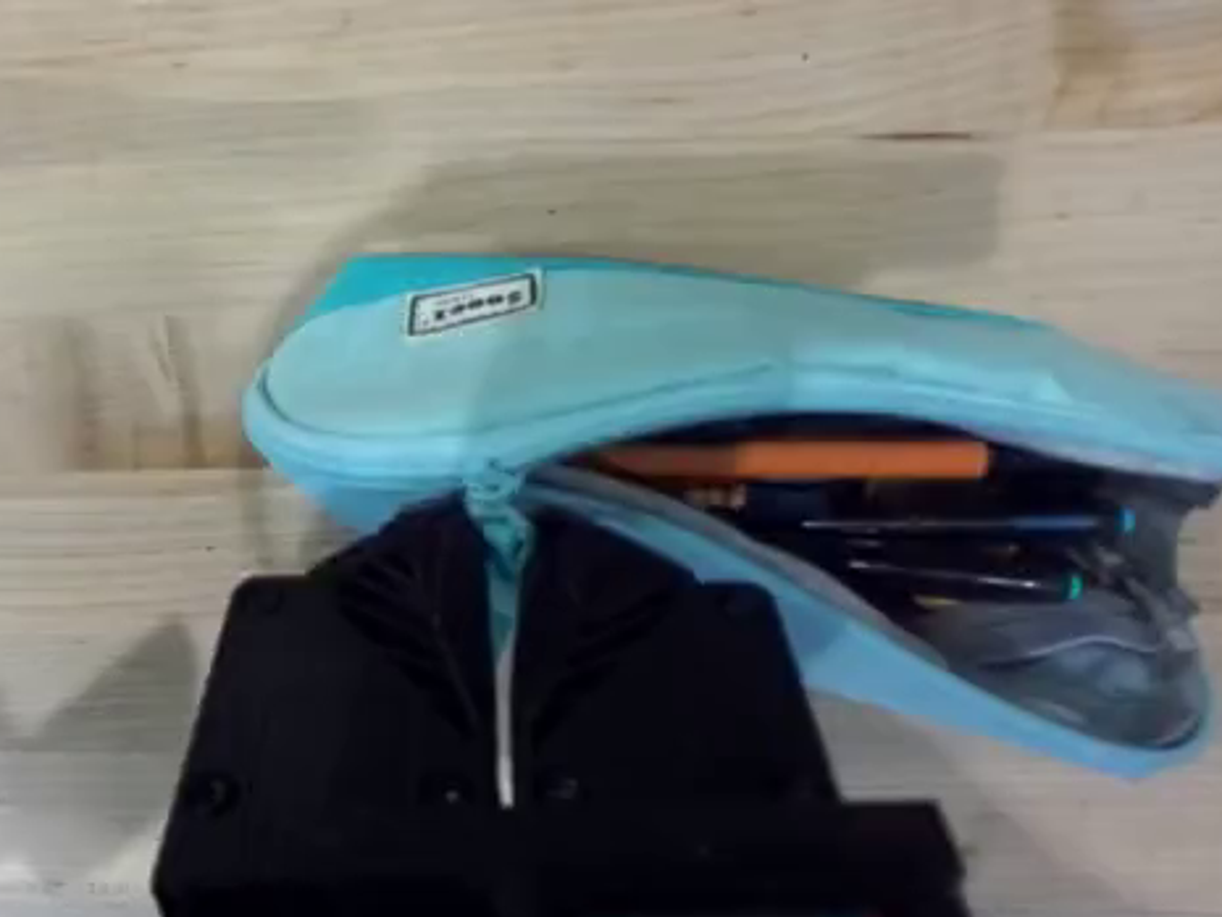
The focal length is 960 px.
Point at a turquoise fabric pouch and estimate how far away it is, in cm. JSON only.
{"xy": [469, 366], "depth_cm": 22.0}
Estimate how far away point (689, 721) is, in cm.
12.1
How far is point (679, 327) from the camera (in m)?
0.212
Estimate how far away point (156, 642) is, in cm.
29.9
